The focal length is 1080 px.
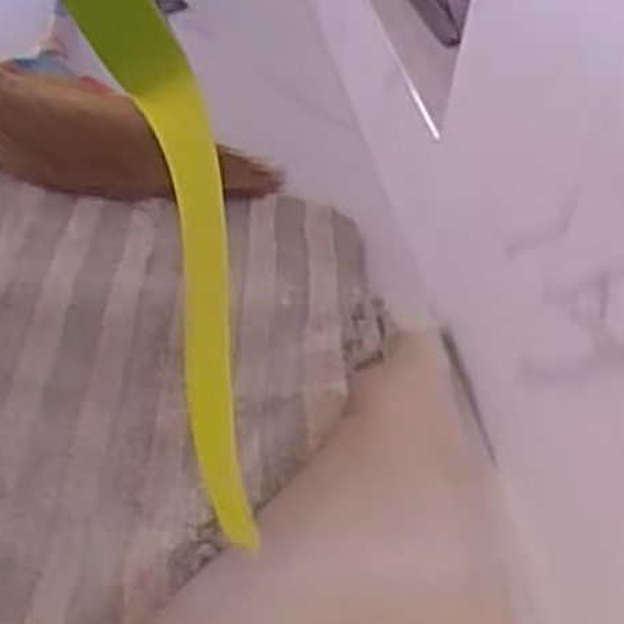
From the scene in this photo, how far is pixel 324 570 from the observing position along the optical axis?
90.9 centimetres

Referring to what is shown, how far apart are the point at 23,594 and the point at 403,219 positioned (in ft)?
2.563

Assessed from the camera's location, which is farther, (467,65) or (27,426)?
(467,65)

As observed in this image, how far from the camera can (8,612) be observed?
0.799 meters

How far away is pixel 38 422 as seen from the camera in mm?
994

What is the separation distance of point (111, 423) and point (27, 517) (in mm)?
148

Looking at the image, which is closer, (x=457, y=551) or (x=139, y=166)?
(x=457, y=551)

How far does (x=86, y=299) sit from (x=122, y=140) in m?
0.282

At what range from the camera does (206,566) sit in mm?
916

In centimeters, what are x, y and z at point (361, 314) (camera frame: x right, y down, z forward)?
(5.3, 0.2, 116.3)

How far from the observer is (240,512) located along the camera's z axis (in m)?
0.504

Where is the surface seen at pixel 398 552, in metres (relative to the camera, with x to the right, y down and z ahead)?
(0.071, 0.200, 0.913)

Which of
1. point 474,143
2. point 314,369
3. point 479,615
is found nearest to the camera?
point 479,615

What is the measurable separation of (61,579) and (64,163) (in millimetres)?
606

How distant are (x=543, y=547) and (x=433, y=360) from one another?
1.048 feet

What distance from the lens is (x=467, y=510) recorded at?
922 mm

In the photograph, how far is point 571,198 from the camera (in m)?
0.932

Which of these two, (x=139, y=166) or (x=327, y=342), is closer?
(x=327, y=342)

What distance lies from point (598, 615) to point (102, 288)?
60.7 centimetres

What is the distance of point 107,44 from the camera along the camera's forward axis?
0.352 m

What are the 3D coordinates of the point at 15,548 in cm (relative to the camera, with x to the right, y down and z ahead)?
(-23.5, 18.8, 85.3)

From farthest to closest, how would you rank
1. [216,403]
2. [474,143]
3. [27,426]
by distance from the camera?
[474,143] > [27,426] > [216,403]

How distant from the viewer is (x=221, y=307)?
1.460 ft
